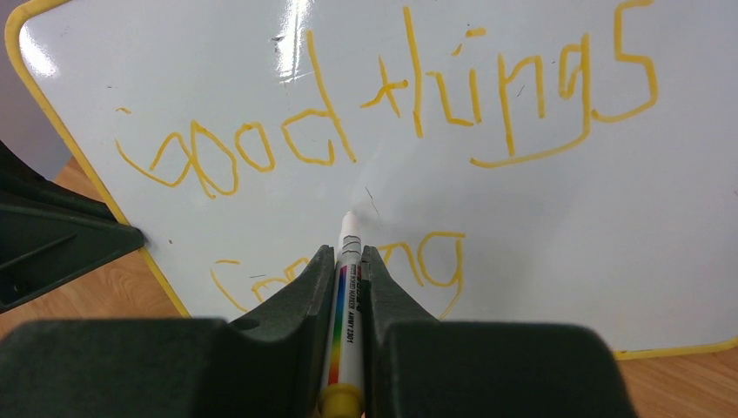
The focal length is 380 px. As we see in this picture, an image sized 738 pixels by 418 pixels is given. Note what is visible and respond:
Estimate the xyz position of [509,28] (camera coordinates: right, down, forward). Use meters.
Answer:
(0.059, -0.074, 0.154)

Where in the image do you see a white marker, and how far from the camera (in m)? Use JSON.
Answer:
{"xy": [348, 296], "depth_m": 0.110}

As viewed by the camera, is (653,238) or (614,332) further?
(614,332)

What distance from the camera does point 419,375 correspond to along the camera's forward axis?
1.27 inches

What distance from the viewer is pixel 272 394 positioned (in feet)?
0.18

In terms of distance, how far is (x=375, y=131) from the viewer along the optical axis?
183 mm

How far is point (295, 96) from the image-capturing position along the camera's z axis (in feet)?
0.59

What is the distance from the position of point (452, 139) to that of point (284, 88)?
84 millimetres

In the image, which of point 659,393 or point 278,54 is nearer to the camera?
point 278,54

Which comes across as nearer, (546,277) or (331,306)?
(331,306)

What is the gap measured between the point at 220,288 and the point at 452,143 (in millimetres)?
175

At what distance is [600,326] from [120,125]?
0.29 meters

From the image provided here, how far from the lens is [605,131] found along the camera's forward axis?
167 mm

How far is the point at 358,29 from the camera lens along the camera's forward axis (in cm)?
16.1

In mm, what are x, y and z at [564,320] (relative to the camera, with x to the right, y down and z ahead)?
(117, 68, 220)

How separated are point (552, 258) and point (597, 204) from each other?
0.04 m

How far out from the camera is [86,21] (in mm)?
175

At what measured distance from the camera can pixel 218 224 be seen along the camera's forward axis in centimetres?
22.3
